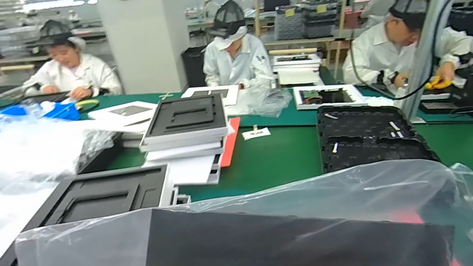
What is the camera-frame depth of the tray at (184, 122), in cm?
84.8
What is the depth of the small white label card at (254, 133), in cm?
98.4
